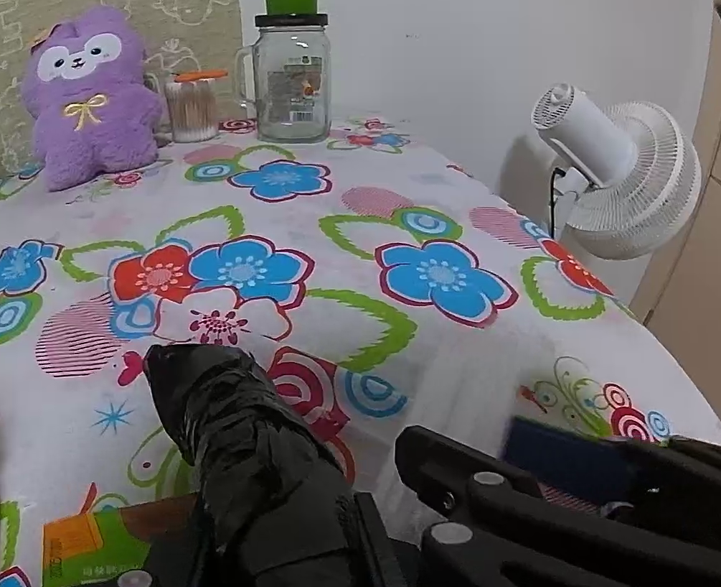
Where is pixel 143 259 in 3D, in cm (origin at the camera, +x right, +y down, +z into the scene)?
(-13.3, -2.5, 25.2)

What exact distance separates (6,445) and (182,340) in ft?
0.320

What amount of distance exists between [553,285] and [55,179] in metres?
0.435

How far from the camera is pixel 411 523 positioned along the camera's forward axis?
0.134 metres

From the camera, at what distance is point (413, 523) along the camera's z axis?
0.134m

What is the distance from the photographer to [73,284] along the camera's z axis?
0.753 ft

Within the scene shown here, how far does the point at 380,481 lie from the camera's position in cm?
14.7

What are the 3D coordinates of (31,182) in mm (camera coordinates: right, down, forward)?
(-358, -150, 391)

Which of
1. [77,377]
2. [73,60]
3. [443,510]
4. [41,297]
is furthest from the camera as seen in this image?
[73,60]

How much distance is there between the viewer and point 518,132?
723 millimetres

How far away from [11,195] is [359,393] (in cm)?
44.5

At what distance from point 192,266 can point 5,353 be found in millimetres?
120

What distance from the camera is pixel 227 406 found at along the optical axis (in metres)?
0.103

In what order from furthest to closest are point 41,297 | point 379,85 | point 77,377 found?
point 379,85 > point 41,297 > point 77,377

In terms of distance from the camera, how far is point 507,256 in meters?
0.288

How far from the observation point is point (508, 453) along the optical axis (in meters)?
0.146

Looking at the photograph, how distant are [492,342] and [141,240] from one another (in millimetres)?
228

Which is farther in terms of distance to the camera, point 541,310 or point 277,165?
point 277,165

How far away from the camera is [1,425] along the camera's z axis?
143 millimetres

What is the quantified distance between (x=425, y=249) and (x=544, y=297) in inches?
3.13

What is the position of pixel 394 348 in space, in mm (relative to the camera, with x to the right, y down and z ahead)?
(16, 25, 203)

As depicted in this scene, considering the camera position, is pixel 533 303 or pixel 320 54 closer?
pixel 533 303

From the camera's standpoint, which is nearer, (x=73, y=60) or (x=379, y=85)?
(x=73, y=60)
